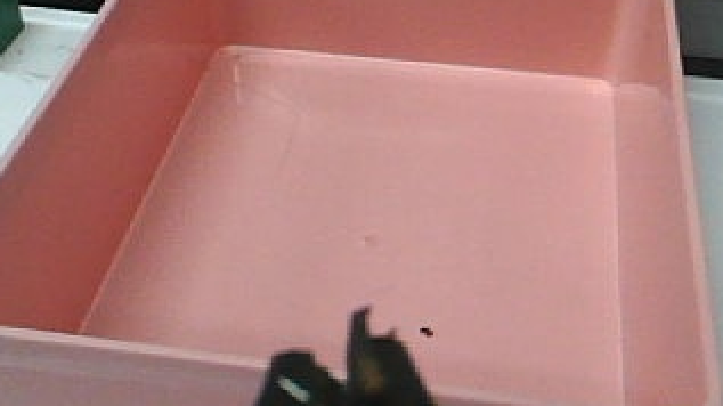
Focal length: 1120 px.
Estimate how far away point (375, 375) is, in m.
0.10
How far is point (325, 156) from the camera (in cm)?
54.6
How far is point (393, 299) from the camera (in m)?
0.47
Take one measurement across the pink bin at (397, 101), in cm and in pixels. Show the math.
True size ≈ 23.5 cm
Edges: (6, 158), (701, 260)
Size in the image = √((701 - 6)² + (260 - 158)²) = 702 px
